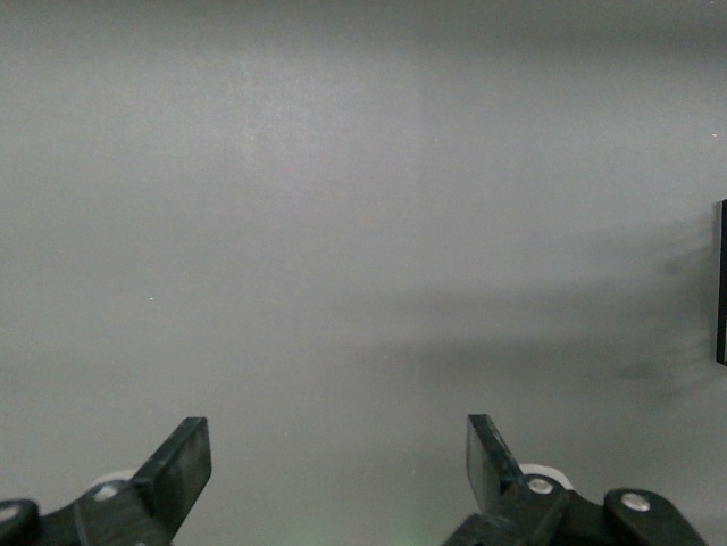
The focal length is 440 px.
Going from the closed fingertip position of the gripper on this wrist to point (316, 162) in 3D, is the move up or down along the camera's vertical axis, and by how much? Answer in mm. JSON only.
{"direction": "up", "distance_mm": 208}

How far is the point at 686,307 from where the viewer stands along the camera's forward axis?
589 millimetres

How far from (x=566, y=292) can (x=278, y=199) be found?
1.305 feet

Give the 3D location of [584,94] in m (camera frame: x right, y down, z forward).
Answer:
(0.267, -0.225, 0.537)

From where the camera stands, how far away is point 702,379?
0.608 metres

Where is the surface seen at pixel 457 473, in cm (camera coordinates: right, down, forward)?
(13.1, 28.5, 63.8)

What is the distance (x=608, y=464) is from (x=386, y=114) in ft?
1.906

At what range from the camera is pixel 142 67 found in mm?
533

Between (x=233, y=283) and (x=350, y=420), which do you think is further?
(x=350, y=420)

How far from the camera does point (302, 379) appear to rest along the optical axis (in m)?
0.611

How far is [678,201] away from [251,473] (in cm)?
69.1

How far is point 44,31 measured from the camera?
525mm

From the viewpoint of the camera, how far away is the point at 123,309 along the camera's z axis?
23.32 inches

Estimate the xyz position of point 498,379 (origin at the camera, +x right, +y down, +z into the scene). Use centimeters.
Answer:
(18.2, 14.0, 60.9)

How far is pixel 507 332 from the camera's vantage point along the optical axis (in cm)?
59.6

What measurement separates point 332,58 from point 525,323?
1.378 feet

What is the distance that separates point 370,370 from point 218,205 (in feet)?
0.977

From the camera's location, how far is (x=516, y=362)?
1.982ft

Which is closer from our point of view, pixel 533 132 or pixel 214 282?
pixel 533 132

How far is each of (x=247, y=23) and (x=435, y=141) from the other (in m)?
0.267

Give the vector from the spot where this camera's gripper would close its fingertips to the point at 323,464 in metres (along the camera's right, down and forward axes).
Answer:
(-0.053, 0.208, 0.472)

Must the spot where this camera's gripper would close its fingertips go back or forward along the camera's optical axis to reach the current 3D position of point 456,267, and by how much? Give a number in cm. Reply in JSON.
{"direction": "forward", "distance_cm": 41.5}

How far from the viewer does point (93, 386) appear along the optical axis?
614mm

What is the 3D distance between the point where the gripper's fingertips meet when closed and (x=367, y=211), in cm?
42.8

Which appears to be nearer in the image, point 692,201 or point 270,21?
point 270,21
